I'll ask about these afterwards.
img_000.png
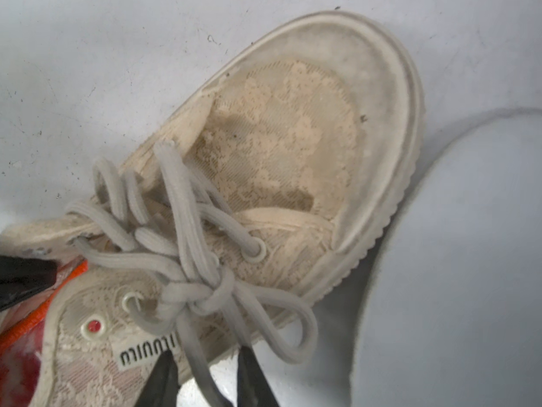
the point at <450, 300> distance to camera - 13.8 cm
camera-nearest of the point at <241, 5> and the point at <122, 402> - The point at <122, 402>
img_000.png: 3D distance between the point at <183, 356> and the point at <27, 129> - 19.1 cm
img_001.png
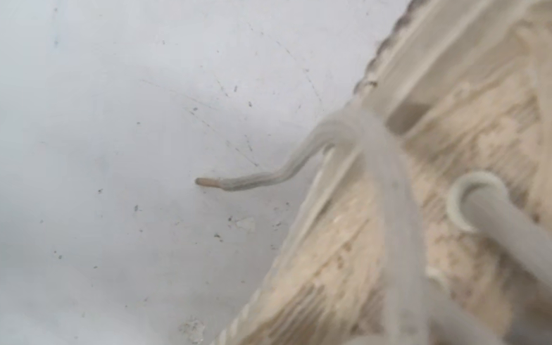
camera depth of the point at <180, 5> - 23.8 cm
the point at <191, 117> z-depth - 21.9 cm
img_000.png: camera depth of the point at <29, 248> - 9.5 cm
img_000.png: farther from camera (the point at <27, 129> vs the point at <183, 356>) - The point at <27, 129>
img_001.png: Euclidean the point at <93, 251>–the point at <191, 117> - 7.5 cm
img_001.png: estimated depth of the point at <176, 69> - 23.0 cm
